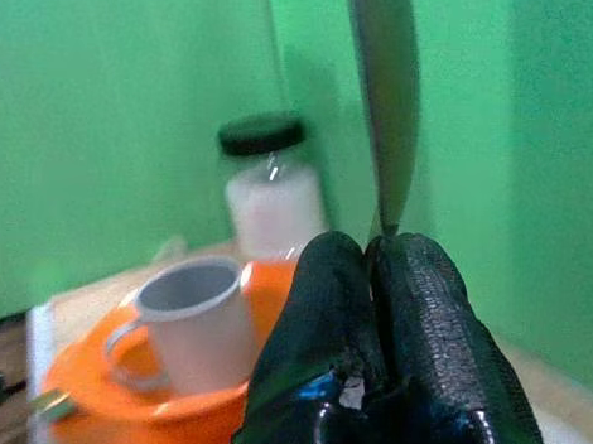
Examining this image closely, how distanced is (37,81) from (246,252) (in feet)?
0.91

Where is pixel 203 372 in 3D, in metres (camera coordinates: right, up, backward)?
(-0.063, -0.104, -0.357)

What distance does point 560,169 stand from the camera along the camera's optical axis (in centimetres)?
27.7

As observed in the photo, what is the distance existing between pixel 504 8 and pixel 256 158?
0.29 metres

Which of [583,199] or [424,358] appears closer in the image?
[424,358]

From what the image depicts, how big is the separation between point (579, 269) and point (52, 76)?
1.683 feet

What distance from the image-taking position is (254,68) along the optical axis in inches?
23.11

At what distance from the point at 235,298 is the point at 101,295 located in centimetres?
27.3

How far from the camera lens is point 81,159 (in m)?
0.56

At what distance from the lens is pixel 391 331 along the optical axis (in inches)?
2.70

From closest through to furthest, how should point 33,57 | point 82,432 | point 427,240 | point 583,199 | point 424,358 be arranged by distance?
point 424,358, point 427,240, point 583,199, point 82,432, point 33,57

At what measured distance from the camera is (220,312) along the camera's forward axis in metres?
0.35

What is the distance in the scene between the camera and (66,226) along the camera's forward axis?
580 millimetres

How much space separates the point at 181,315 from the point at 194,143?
0.977 feet

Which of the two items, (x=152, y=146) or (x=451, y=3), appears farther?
(x=152, y=146)

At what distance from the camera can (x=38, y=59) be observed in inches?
20.66

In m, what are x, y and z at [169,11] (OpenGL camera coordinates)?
(-0.134, 0.224, -0.548)

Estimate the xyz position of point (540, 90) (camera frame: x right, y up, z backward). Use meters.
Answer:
(0.136, 0.074, -0.274)

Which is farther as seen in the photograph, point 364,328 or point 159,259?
point 159,259

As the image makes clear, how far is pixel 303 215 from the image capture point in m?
0.54

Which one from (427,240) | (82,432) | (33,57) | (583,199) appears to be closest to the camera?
(427,240)

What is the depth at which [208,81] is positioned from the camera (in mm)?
579

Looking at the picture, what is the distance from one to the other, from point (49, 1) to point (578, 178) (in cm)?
50.5
